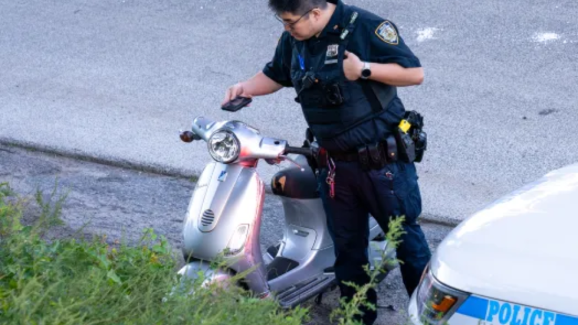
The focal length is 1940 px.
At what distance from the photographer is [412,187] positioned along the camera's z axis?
29.9 feet

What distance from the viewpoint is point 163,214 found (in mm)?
12297

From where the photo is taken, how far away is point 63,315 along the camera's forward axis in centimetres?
613

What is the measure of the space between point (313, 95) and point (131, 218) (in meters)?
3.56

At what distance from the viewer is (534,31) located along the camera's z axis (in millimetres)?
17937

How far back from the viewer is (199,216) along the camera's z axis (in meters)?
9.04

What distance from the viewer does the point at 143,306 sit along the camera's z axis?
6988 mm

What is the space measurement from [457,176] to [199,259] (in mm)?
4431

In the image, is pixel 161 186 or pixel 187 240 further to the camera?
pixel 161 186

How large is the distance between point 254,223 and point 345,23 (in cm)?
112

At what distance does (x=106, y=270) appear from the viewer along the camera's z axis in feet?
25.5

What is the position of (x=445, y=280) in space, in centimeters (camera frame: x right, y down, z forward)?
(56, 43, 702)

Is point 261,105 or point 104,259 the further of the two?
point 261,105

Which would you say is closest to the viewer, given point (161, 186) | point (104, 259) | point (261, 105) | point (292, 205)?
point (104, 259)

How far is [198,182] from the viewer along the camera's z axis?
9.41m

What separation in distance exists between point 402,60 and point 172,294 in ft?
6.60

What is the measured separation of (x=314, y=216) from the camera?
33.0 ft

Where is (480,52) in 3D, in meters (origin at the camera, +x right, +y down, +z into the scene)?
(1.70, -0.98, 17.28)

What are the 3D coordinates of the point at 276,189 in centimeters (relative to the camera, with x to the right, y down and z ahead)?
(-6, 14, 989)

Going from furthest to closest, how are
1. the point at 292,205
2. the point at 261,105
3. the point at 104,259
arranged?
the point at 261,105, the point at 292,205, the point at 104,259

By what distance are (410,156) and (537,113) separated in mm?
6160

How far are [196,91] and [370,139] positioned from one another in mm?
7814
